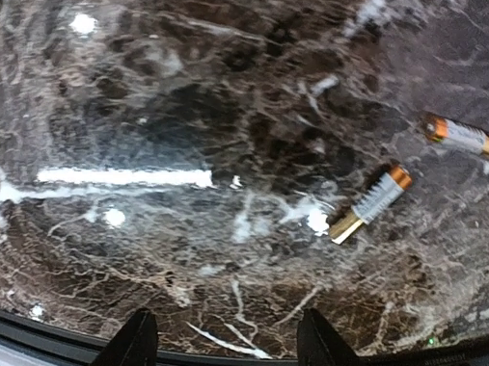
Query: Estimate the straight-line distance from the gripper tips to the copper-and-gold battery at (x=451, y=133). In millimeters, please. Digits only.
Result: 111
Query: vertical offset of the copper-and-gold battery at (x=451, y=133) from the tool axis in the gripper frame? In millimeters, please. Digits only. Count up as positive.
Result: 48
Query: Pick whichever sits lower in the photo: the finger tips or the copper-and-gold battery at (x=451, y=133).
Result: the finger tips
